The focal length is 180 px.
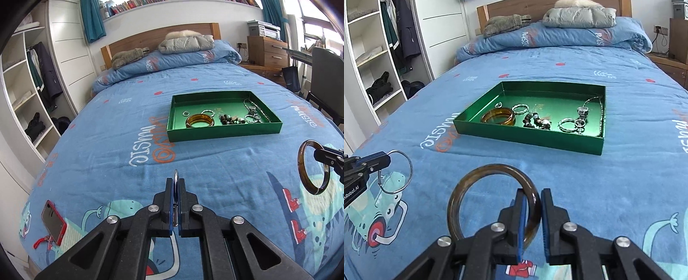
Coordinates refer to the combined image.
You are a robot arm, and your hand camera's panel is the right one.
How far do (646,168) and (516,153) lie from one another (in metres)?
0.214

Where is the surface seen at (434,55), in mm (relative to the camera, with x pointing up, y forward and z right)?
(809, 1401, -798)

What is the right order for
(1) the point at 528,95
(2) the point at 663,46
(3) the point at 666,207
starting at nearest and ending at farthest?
1. (3) the point at 666,207
2. (1) the point at 528,95
3. (2) the point at 663,46

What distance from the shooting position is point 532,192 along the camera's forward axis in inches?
4.58

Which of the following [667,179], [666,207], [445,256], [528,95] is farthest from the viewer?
[528,95]

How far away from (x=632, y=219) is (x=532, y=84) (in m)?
0.408

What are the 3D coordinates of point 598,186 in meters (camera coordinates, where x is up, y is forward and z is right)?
(-0.062, 0.209, 0.110)

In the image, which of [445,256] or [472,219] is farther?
[472,219]

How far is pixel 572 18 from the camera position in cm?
96.1

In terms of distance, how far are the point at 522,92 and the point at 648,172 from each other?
384mm

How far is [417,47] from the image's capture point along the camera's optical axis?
49.00 inches

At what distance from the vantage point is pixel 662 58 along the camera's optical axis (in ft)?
3.172

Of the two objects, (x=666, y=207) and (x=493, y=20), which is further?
(x=493, y=20)

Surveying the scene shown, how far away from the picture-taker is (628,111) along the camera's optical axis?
33.2cm

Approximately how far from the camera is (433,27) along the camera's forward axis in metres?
1.294

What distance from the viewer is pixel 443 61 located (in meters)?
1.525

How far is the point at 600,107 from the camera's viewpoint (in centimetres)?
36.3

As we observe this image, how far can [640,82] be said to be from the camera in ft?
1.515

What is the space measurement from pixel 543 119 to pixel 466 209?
0.224 metres

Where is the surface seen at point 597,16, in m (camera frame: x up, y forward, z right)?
(0.880, 0.901, 0.539)

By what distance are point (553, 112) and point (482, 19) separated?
181.0cm

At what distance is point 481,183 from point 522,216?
175 millimetres

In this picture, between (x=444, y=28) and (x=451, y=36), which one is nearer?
(x=444, y=28)
